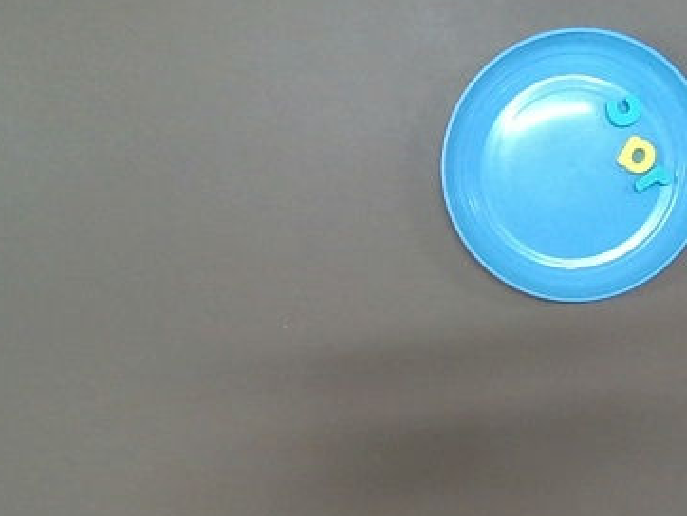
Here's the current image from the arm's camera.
1. So how far away from us is pixel (530, 350) in this picture?
56.4 cm
2. Q: distance between pixel (473, 194) and pixel (530, 67)?
10.1 cm
3. How far away from the viewer does pixel (519, 23) sit?
53.9 cm
4. I'm trying to tell which is farther from the camera, pixel (76, 422) or pixel (651, 110).
pixel (76, 422)
5. At what distance from the camera does pixel (530, 67) appear?
53.0 cm
6. Check: pixel (427, 251) nearer than 71 cm to camera?
yes
7. What's the depth to pixel (473, 194)?
54.8 cm
